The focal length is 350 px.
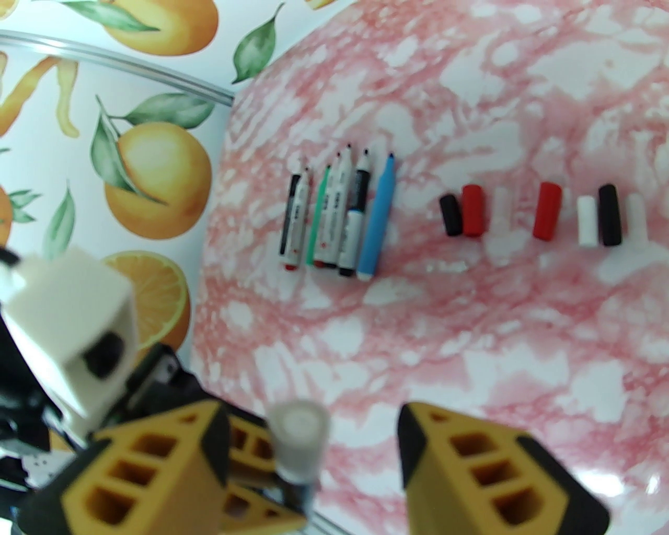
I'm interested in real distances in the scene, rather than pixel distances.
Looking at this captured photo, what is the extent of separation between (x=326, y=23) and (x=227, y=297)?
1.602 ft

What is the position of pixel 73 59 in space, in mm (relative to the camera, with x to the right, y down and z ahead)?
(-573, -458, 563)

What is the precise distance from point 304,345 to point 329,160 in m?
0.218

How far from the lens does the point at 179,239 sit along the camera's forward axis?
75.4 cm

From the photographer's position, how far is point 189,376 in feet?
0.598

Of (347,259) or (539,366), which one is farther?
(347,259)

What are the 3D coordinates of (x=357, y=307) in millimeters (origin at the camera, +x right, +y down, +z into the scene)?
(41, 53, 331)

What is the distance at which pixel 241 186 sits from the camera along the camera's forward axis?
1.962 feet

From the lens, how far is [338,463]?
1.004 ft

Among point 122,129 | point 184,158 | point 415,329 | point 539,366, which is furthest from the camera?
point 184,158

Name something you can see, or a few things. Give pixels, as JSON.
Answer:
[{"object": "cap", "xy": [299, 434]}]

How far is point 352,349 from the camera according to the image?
32.6 centimetres

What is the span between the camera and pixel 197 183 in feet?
2.564

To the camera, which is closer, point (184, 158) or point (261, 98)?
point (261, 98)

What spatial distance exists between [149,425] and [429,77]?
354 millimetres

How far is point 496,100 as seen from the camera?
240 millimetres

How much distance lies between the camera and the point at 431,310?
0.266 meters

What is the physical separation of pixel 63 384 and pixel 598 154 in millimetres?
303
